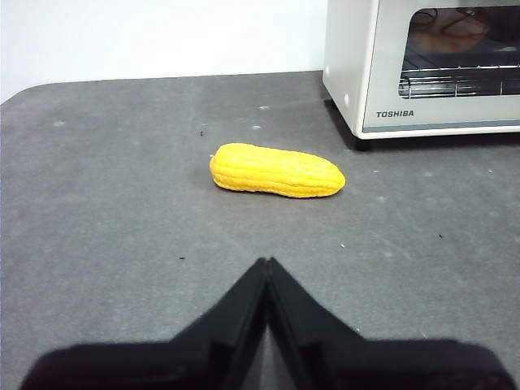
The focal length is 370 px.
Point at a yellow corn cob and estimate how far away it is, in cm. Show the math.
Location: (240, 166)
Opposite edges: (209, 163), (344, 179)
Size in the image = √((344 − 209)² + (179 − 163)²) = 136 px
Real size ≈ 13.4 cm
Depth = focal length × real size ÷ size in the image = 370 × 13.4 ÷ 136 = 36.5 cm
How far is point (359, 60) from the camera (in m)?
0.39
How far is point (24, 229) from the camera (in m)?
0.34
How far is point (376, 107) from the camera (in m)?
0.40
